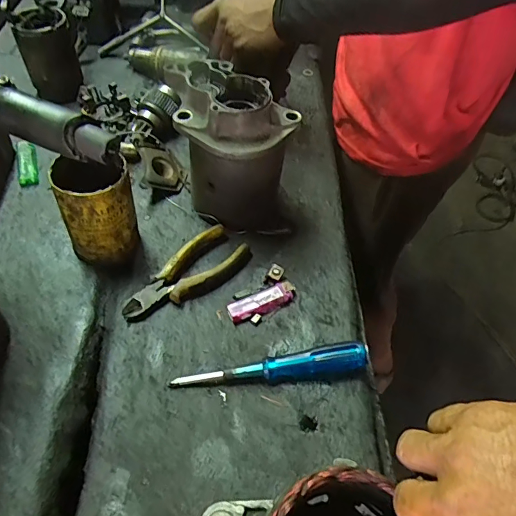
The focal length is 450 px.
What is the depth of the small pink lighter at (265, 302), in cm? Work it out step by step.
Edges: (229, 317), (294, 288)
Actual span parallel to the image plane ≈ 8.0 cm
Apparent span = √((294 − 229)² + (317 − 288)²) = 71 px
Distance from the camera = focal length × actual span ÷ apparent span = 450 × 8.0 ÷ 71 = 50.7 cm
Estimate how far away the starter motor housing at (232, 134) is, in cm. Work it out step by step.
Edges: (230, 63), (230, 229)
Actual span parallel to the image plane ≈ 19.5 cm
Apparent span = 229 − 63 = 166 px
Distance from the camera = focal length × actual span ÷ apparent span = 450 × 19.5 ÷ 166 = 52.9 cm
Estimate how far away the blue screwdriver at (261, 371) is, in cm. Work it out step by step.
Edges: (170, 387), (366, 348)
Actual span parallel to the image plane ≈ 19.8 cm
Apparent span = √((366 − 170)² + (387 − 348)²) = 200 px
Distance from the camera = focal length × actual span ÷ apparent span = 450 × 19.8 ÷ 200 = 44.5 cm
